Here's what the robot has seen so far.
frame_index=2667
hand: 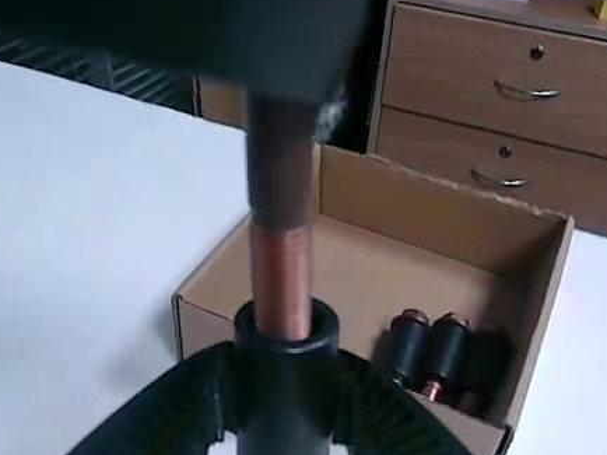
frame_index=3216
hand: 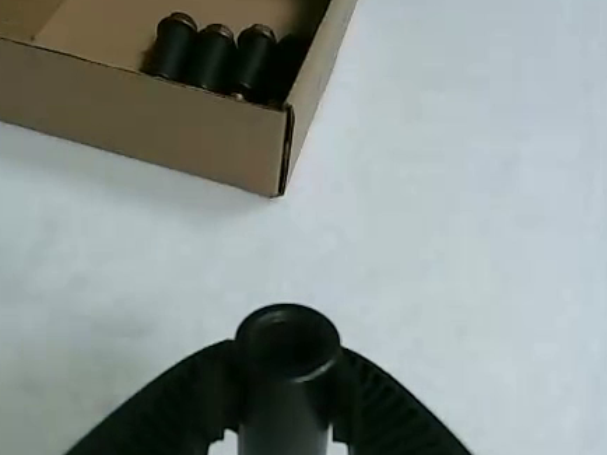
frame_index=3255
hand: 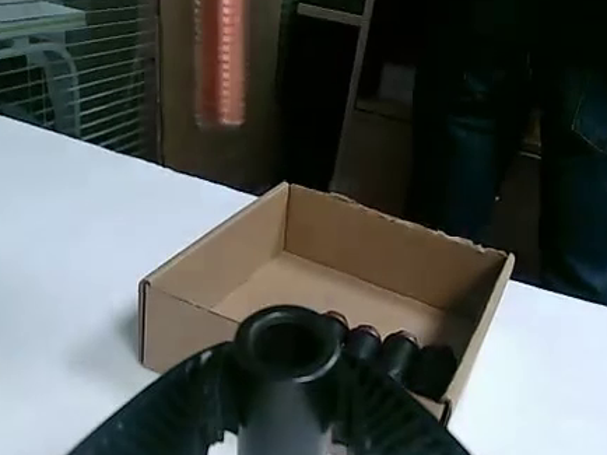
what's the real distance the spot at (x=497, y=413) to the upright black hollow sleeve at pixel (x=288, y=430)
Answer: Approximately 234 mm
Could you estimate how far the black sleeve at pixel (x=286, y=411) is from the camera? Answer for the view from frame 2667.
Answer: Approximately 113 mm
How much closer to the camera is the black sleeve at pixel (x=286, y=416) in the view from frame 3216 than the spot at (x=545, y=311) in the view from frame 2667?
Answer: 165 mm
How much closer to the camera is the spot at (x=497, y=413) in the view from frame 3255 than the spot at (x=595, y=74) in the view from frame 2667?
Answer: 730 mm
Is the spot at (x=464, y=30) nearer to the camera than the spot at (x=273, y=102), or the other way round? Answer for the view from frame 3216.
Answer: The spot at (x=273, y=102)
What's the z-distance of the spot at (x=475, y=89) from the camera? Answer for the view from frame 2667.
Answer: Approximately 1163 mm
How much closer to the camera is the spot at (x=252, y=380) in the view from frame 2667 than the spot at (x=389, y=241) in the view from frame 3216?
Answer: 162 mm
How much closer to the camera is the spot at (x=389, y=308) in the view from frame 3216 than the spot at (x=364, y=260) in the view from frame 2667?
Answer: 126 mm
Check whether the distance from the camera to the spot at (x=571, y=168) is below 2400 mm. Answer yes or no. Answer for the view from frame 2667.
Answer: Yes
